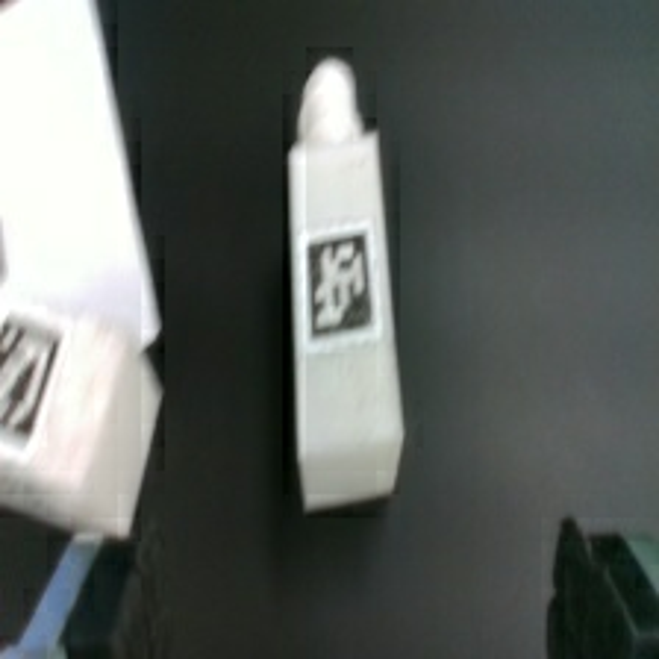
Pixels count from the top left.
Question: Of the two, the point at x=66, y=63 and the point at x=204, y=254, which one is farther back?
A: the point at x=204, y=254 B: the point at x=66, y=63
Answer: B

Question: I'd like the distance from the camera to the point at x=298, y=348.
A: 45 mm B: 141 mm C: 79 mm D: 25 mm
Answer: B

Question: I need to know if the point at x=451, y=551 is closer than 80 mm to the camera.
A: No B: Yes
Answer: A

